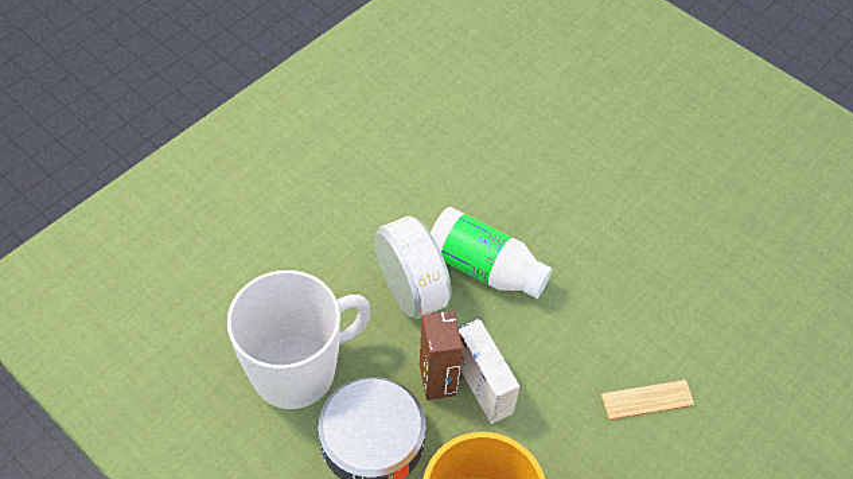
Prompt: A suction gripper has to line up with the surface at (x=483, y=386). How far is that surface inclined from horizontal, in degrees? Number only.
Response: 89

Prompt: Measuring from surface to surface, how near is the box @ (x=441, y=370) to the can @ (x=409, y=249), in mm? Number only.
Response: 28

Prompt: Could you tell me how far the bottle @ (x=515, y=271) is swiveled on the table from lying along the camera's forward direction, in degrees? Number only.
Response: 62

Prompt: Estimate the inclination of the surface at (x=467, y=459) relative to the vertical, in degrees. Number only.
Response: 3

